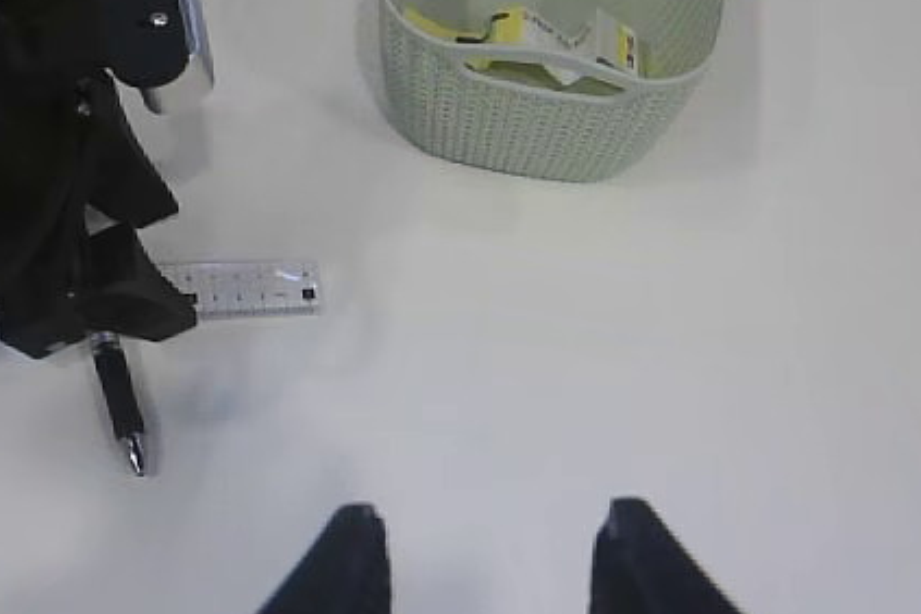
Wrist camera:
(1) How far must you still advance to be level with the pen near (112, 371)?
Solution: approx. 28.3 centimetres
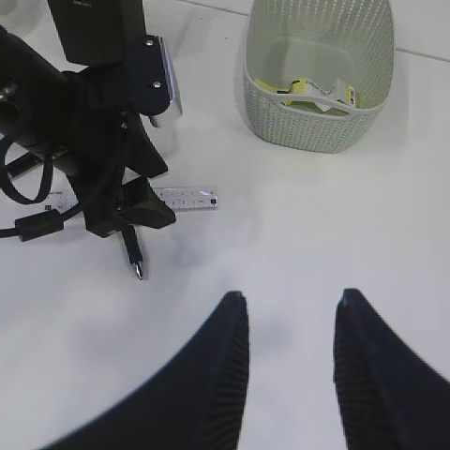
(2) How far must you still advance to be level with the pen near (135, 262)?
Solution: approx. 26.3 centimetres
